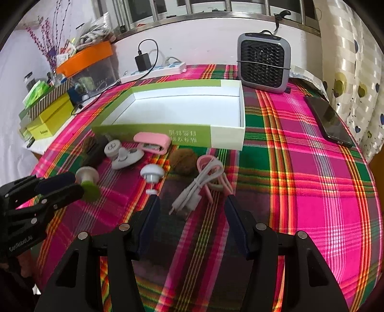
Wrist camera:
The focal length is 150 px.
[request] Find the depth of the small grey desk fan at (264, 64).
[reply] 8.8in
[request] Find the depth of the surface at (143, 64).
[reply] 16.9in
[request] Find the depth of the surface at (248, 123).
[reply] 8.0in
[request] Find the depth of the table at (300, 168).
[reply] 5.5in
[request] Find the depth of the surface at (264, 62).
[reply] 8.8in
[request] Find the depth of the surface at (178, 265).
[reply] 3.9in
